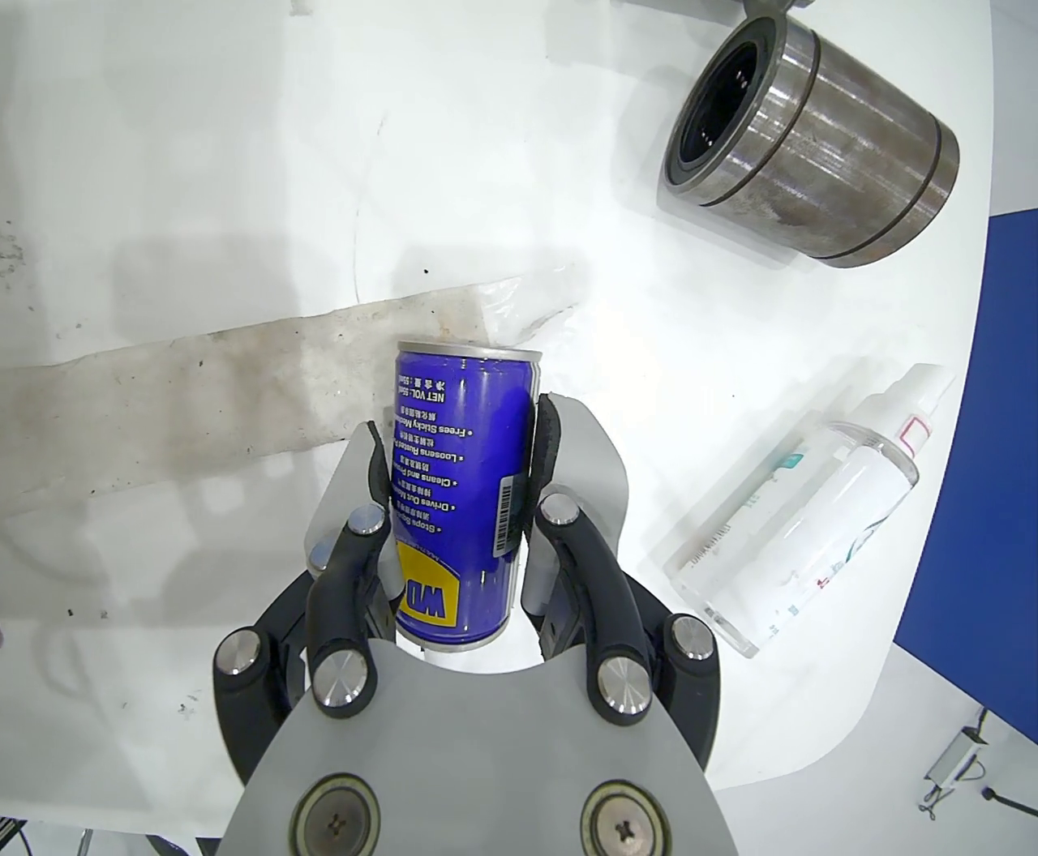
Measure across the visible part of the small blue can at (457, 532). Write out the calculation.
True size ≈ 8.3 cm
Edges: (450, 649), (469, 347)
Size in the image = sqrt((469 - 450)^2 + (649 - 347)^2) = 303 px
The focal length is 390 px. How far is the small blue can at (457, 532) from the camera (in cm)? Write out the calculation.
Depth = focal length * true size / size in the image = 390 * 8.3 / 303 = 10.7 cm
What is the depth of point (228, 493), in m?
0.147
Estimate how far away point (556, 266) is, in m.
0.142
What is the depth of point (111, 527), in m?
0.145
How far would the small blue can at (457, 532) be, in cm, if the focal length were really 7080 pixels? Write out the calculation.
Depth = focal length * true size / size in the image = 7080 * 8.3 / 303 = 193.9 cm
